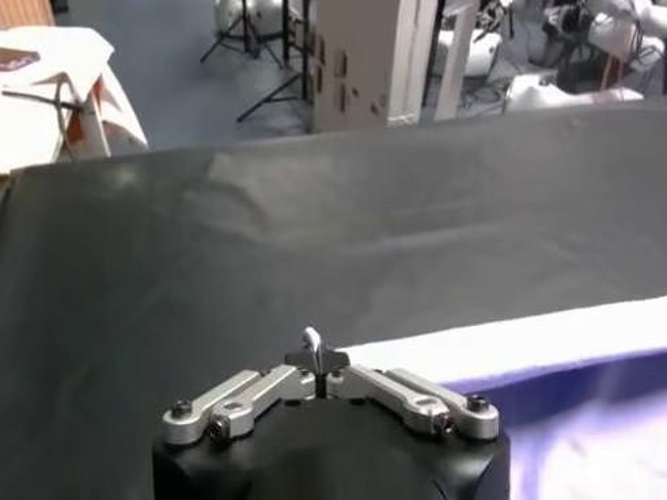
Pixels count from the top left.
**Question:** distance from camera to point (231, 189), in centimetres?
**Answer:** Point (231, 189) sits about 45.5 centimetres away.

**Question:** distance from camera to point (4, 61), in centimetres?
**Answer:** Point (4, 61) sits about 69.3 centimetres away.

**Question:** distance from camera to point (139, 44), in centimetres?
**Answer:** Point (139, 44) sits about 330.7 centimetres away.

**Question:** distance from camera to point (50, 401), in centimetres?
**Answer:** Point (50, 401) sits about 26.9 centimetres away.

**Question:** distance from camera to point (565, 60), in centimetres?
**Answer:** Point (565, 60) sits about 226.7 centimetres away.

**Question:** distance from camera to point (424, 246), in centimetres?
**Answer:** Point (424, 246) sits about 40.7 centimetres away.

